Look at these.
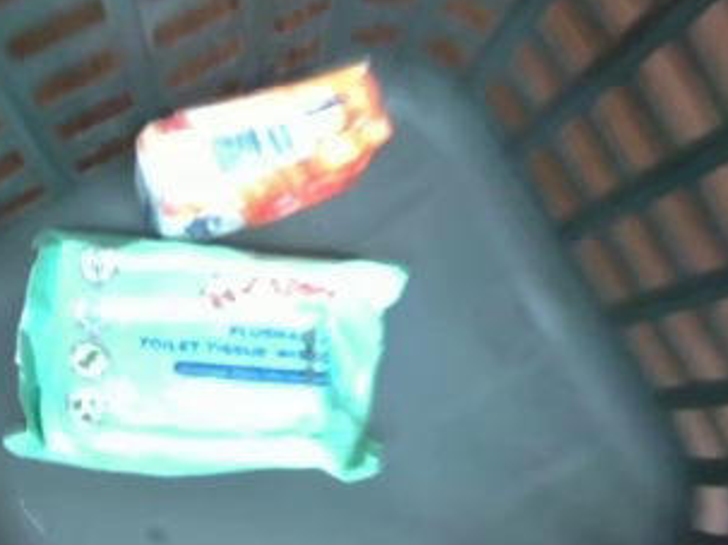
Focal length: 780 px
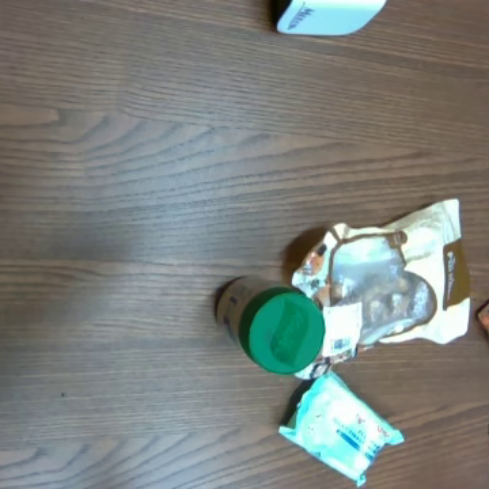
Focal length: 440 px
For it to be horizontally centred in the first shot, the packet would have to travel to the right.
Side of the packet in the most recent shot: right.
